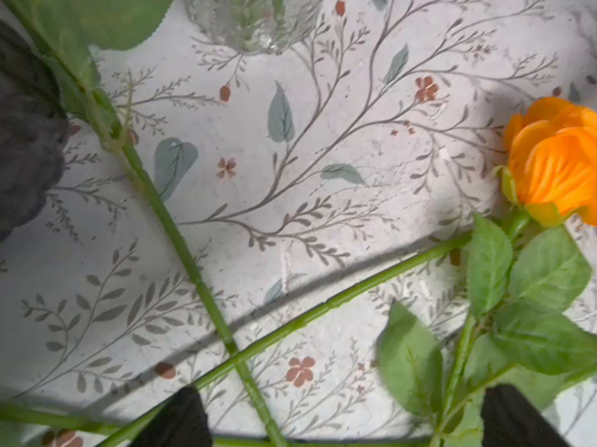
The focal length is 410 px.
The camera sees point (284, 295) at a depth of 210 mm.
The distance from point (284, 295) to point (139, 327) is 67 mm.
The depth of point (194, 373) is 202 mm.
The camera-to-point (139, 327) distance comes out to 200 mm.
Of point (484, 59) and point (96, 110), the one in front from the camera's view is point (96, 110).
